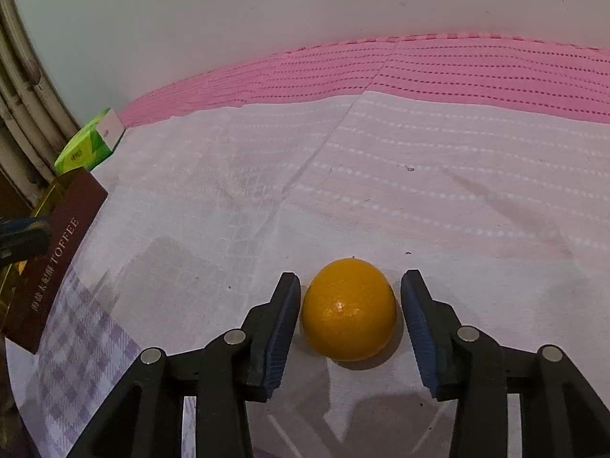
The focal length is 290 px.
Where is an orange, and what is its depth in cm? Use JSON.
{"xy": [350, 306], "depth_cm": 9.5}
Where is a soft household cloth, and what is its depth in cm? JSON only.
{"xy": [554, 188], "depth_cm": 13.6}
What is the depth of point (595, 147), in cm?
14.4
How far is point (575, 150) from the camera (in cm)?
14.8
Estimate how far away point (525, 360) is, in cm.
6.5
